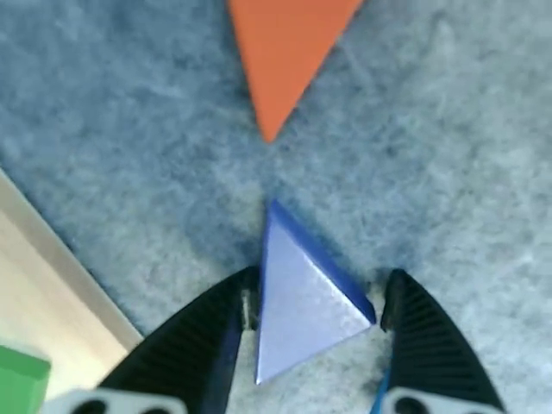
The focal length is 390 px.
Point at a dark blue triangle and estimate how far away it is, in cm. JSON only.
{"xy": [315, 308], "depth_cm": 11.1}
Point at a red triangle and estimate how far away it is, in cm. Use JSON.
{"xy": [286, 36], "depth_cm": 8.0}
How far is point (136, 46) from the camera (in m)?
0.091
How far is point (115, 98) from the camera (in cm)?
9.7
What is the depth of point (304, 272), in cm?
10.6
